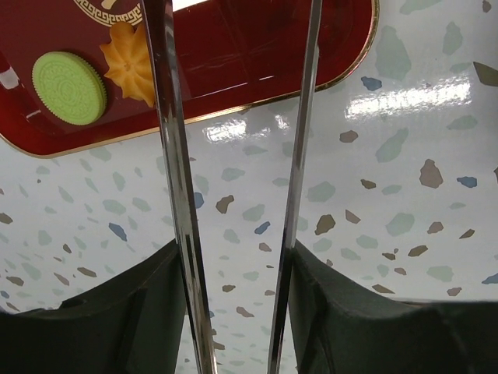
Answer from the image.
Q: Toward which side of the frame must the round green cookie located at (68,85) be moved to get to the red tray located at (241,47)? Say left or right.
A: right
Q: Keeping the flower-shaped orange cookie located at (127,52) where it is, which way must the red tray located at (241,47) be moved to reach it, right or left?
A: left
